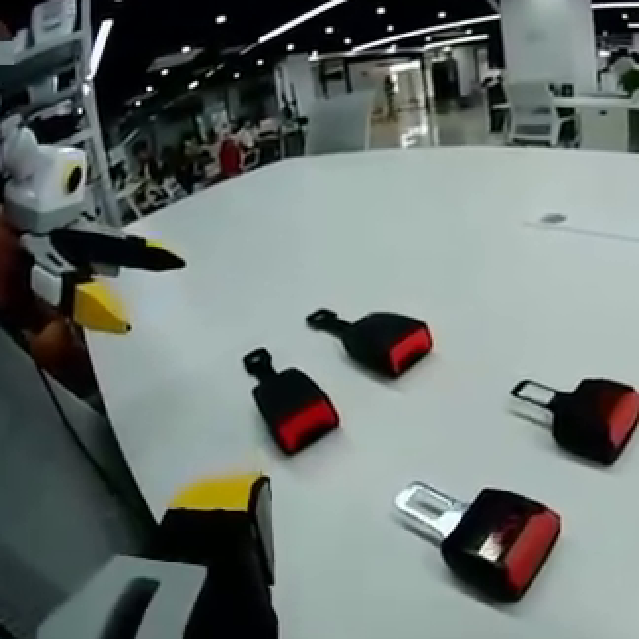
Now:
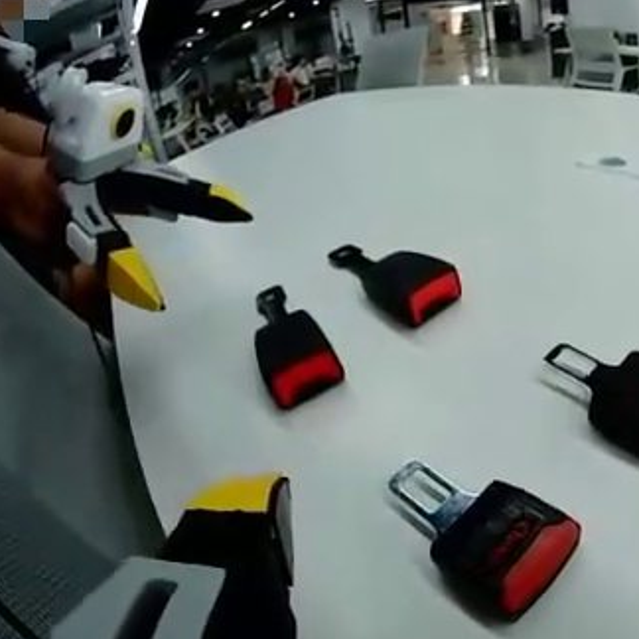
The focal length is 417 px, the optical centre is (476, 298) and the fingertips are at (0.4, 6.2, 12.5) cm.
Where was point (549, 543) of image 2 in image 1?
[537, 531]
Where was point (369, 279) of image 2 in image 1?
[348, 338]
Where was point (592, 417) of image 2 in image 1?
[556, 435]
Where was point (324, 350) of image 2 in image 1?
[320, 399]
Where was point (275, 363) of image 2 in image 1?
[277, 415]
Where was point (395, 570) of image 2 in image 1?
[408, 572]
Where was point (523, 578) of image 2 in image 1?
[521, 560]
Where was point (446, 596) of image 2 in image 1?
[455, 586]
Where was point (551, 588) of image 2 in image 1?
[544, 568]
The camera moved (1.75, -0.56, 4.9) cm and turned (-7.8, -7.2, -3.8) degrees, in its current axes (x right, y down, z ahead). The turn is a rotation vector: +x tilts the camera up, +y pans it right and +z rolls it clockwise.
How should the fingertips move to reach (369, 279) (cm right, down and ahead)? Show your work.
Same point in image 1: (348, 338)
Lens distortion: small
With the camera's turn undone = (348, 338) rotated by (7.8, 7.2, 3.8) degrees = (403, 274)
Disparity in x = 403 - 369 = 34 px
Pixels from centre = 403 - 476 = -73 px
Depth = (focal length × move right - pixels from centre × move ahead) / disparity = (417 × 1.75 - (-73) × 4.9) / 34 = (729.75 - (-357.7)) / 34 = 1087.45 / 34 = 32.0 cm
Right of the camera ≈ -8.4 cm
Down from the camera ≈ -1.5 cm
From the fingertips = (right, down, depth) - fingertips = (-8.4, -1.5, 32.0) - (0.4, 6.2, 12.5) = (-8.8, -7.7, 19.5) cm
Between the fingers? no
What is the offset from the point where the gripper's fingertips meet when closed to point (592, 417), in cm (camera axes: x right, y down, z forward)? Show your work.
Same point in image 1: (556, 435)
Lens distortion: small
With the camera's turn undone = (556, 435) rotated by (7.8, 7.2, 3.8) degrees = (601, 384)
Disparity in y = 384 - 417 = -33 px
Pixels from centre = 384 - 298 = 86 px
Depth = (focal length × move down - pixels from centre × move ahead) / disparity = (417 × (-0.56) - 86 × 4.9) / (-33) = (-233.52 - 421.4) / (-33) = -654.92 / (-33) = 19.8 cm
Right of the camera ≈ 5.9 cm
Down from the camera ≈ 6.0 cm
From the fingertips = (right, down, depth) - fingertips = (5.9, 6.0, 19.8) - (0.4, 6.2, 12.5) = (5.5, -0.2, 7.3) cm
Between the fingers? no
